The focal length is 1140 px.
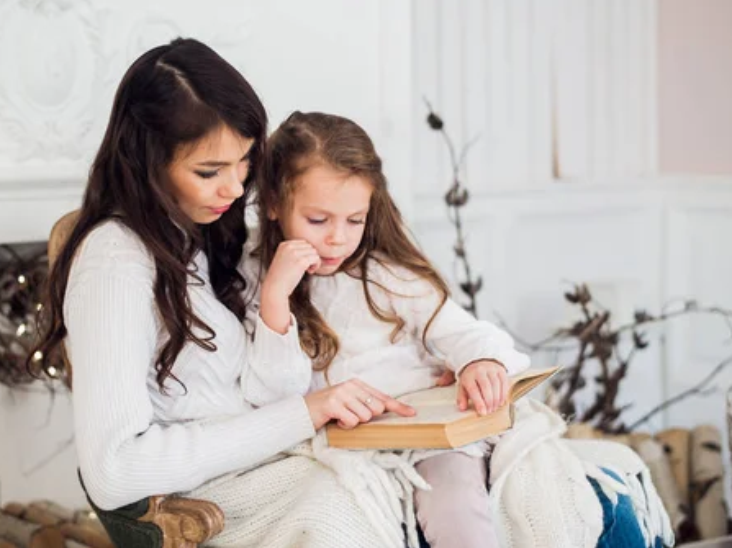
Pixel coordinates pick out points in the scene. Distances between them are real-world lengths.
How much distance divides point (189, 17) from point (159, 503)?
4.02ft

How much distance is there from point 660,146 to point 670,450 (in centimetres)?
104

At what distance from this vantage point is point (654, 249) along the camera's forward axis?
373 cm

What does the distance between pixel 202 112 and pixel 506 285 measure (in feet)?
6.18

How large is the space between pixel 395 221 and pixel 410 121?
0.77 metres

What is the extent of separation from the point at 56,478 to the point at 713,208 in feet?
7.07

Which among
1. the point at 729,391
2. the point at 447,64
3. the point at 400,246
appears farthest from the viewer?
the point at 447,64

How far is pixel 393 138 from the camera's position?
2.80 meters

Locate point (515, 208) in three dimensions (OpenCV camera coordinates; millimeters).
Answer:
(450, -198, 3460)

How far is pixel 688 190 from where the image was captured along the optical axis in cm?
367

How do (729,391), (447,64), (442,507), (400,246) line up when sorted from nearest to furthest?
(442,507)
(400,246)
(729,391)
(447,64)

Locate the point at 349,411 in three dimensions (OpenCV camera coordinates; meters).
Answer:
(-0.03, 0.21, 1.77)

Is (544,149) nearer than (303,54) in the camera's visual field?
No

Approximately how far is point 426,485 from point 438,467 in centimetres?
6

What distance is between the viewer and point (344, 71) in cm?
271

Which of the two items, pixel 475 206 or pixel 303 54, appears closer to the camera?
pixel 303 54

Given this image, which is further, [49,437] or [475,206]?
[475,206]

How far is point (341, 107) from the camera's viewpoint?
272 cm

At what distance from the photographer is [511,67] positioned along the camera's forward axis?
3.41 meters

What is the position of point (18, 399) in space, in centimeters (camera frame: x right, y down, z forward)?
(-83, 30, 270)

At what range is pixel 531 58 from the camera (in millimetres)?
3445

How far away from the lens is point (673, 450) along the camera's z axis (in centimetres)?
319

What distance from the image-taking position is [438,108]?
329 centimetres
